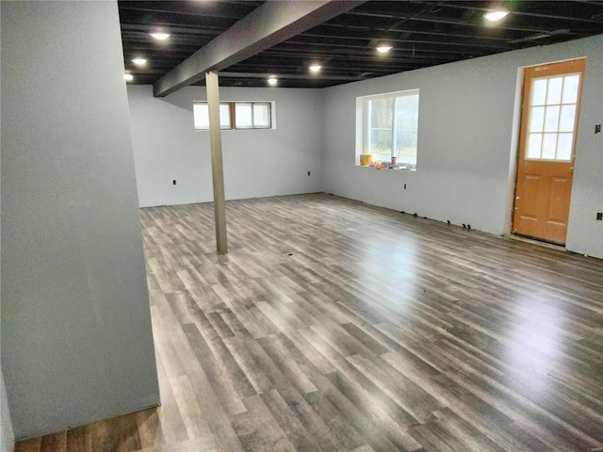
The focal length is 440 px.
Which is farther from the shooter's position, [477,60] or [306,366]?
[477,60]

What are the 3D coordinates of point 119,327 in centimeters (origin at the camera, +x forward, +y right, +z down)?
(234, -98, 55)

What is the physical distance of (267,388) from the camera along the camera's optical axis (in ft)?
8.46

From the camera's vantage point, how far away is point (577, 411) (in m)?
2.33

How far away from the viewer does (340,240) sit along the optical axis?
6.00m

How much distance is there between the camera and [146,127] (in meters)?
8.70

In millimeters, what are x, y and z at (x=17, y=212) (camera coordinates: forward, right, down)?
(2037, -1330, -64)

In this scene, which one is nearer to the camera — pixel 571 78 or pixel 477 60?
pixel 571 78

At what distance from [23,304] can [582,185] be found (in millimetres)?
5521

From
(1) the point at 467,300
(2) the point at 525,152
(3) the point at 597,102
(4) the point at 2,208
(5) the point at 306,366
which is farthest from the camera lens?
(2) the point at 525,152

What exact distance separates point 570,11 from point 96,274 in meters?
4.26

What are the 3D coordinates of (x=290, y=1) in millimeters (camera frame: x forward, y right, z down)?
(2947, -73, -1522)

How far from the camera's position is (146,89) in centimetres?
855

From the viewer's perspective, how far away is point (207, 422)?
2.29 metres

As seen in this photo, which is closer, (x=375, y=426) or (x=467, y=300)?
(x=375, y=426)

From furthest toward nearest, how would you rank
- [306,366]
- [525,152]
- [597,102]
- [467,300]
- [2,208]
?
[525,152], [597,102], [467,300], [306,366], [2,208]

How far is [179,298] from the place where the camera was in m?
4.00

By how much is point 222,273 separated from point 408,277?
1.96 meters

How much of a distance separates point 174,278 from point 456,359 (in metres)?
2.93

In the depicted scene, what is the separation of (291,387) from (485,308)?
1951 mm

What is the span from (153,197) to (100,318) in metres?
7.11

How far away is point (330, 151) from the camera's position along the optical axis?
10.1 m

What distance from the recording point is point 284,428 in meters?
2.23
